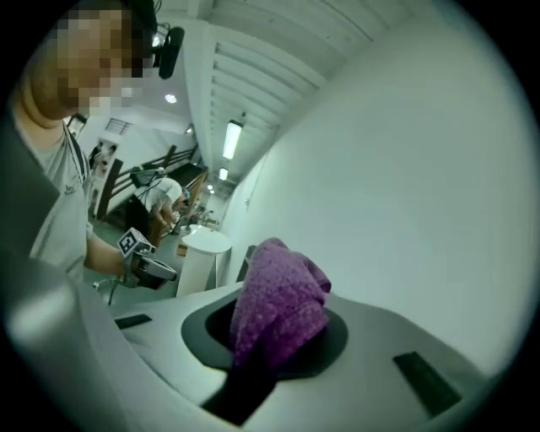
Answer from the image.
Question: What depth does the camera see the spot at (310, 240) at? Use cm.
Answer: Approx. 42.1 centimetres.

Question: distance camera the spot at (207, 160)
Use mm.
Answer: Approx. 3229 millimetres.

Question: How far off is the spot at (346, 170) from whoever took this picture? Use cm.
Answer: Approx. 38.1 centimetres.

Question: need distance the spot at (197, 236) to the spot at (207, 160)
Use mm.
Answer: Approx. 2798 millimetres.

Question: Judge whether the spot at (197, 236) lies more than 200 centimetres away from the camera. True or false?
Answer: False.

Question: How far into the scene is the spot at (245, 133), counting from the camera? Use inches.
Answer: Approx. 80.4 inches.

